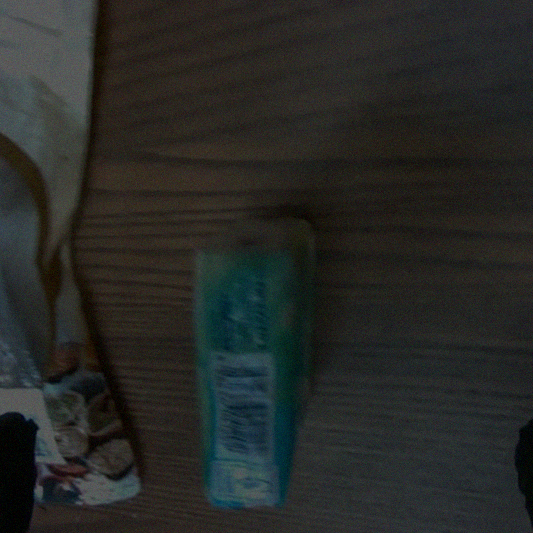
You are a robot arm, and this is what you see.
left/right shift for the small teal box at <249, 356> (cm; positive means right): -1.0
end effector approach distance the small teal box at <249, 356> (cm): 2.9
